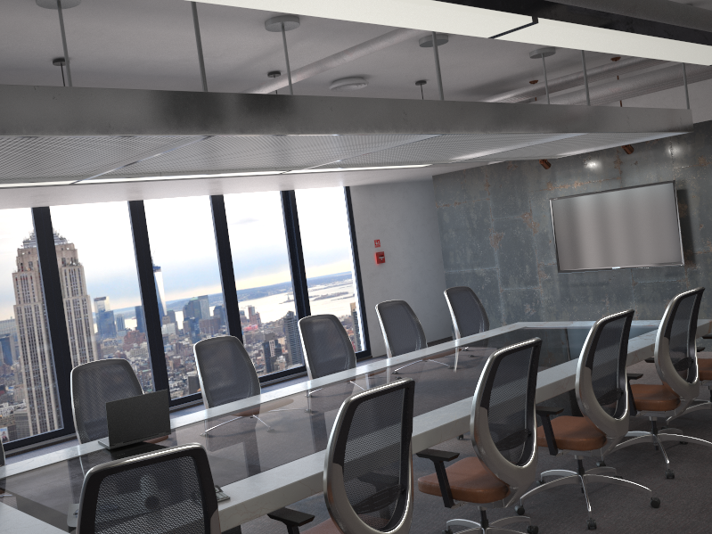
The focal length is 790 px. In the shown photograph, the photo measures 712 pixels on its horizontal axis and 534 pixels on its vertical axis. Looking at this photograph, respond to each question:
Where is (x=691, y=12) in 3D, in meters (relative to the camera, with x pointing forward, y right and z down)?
(4.88, 2.04, -1.55)

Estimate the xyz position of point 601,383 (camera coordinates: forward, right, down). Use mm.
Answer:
(4640, 1426, 680)

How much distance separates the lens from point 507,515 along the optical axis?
15.6 ft

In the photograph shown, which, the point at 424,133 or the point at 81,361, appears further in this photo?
the point at 81,361

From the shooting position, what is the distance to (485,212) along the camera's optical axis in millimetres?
10956

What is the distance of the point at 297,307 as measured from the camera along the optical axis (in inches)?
429

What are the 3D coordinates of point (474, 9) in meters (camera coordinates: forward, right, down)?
(2.67, 0.40, -0.86)

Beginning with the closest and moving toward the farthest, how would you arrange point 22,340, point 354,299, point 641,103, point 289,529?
point 289,529 → point 22,340 → point 641,103 → point 354,299

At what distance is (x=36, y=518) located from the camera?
333cm

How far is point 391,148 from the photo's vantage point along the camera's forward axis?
204 inches

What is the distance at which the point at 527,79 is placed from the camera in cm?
932

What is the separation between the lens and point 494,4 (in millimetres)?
2745

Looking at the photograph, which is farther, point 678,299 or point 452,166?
point 452,166

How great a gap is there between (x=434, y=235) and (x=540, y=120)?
7.56 metres

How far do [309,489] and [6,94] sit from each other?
202 centimetres

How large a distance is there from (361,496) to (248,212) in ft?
24.5

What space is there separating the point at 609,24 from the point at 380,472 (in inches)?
82.8

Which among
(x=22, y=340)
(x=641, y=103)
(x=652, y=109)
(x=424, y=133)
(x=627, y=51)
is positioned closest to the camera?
(x=627, y=51)

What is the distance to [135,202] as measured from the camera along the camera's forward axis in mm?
9303

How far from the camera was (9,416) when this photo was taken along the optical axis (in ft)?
26.8

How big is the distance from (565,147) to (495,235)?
3.97m

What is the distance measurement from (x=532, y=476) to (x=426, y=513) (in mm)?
1215

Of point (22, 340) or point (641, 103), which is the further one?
point (641, 103)
